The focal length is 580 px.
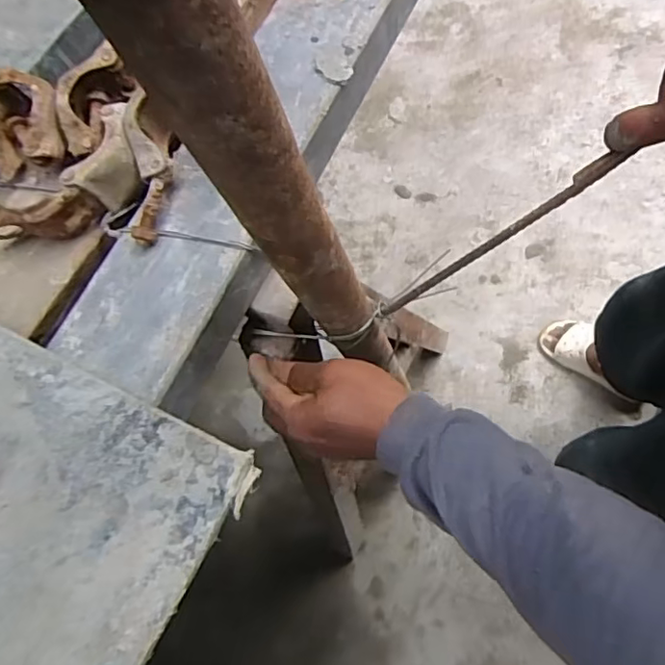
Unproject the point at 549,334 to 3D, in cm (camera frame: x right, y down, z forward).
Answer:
(49.4, 0.0, 124.5)

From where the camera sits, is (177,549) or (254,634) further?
(254,634)

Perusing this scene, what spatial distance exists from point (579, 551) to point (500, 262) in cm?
111.9

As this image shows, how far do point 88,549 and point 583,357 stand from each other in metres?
1.06

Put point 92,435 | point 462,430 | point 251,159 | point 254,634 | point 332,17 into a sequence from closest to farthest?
1. point 251,159
2. point 462,430
3. point 92,435
4. point 332,17
5. point 254,634

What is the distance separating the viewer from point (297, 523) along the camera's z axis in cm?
124.0

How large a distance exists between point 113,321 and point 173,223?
85 millimetres

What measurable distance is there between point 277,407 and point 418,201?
42.84 inches

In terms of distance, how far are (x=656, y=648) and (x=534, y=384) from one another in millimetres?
1020

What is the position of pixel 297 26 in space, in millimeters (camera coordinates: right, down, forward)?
(-28, -276, 503)

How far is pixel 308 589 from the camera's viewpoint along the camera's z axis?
1.21m

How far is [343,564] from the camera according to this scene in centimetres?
121.3

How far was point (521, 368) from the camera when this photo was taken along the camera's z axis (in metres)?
1.25

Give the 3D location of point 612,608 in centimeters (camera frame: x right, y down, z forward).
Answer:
(14.0, 13.5, 28.0)

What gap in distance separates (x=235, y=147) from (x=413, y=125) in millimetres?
1342

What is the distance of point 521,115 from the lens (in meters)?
1.44

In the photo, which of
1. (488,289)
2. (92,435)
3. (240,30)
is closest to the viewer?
(240,30)

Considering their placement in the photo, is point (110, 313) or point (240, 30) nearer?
point (240, 30)

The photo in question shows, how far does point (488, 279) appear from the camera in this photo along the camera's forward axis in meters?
1.35

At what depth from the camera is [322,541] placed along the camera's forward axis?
1228 mm

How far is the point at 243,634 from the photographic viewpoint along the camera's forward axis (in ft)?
4.01

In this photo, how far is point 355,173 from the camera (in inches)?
58.56
